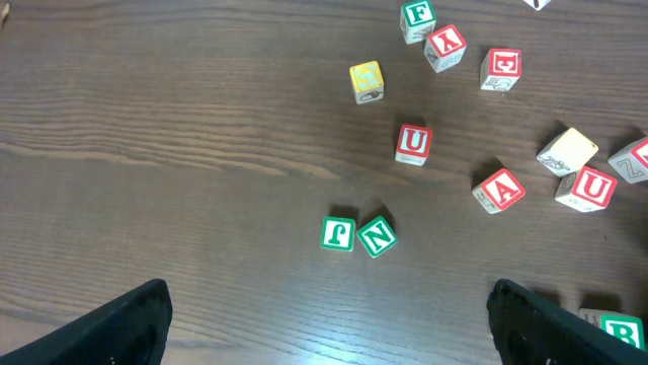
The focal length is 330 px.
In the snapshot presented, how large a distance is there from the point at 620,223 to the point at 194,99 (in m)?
0.471

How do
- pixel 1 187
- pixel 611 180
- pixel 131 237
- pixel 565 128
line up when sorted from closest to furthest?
pixel 611 180
pixel 565 128
pixel 131 237
pixel 1 187

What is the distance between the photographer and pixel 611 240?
30.6cm

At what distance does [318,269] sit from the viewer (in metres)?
0.340

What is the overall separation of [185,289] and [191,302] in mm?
16

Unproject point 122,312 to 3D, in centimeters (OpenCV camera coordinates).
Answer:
(-4.7, 3.0, 7.5)

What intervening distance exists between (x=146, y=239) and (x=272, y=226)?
151 mm

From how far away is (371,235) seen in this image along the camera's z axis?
31.0 centimetres

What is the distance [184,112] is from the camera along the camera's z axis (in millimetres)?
401

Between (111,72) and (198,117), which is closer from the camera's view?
(198,117)

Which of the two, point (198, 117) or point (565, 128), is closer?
point (565, 128)

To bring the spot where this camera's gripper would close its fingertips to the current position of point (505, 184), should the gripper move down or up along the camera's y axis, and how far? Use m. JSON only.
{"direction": "up", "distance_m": 0.033}

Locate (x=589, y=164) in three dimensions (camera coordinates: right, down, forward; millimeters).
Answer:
(260, -18, 321)

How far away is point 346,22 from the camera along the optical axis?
394mm

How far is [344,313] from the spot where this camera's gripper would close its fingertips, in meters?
0.252

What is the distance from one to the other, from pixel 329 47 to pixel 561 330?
380mm

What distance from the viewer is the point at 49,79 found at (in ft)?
1.456

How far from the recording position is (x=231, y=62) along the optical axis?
40.6 cm

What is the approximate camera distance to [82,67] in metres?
0.439

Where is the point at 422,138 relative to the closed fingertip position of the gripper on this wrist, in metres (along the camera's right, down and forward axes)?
(0.095, -0.077, 0.225)

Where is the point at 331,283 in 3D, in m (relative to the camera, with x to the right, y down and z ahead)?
(0.005, 0.102, 0.335)

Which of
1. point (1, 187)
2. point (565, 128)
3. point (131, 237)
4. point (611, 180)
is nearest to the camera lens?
point (611, 180)

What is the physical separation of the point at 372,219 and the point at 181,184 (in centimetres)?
22.3

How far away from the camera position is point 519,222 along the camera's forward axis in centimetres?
32.0

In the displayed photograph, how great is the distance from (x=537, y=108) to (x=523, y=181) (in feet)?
0.263

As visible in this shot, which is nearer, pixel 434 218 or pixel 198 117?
pixel 434 218

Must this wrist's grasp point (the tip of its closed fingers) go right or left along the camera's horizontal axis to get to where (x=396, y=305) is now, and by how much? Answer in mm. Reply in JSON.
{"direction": "right", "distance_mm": 70}
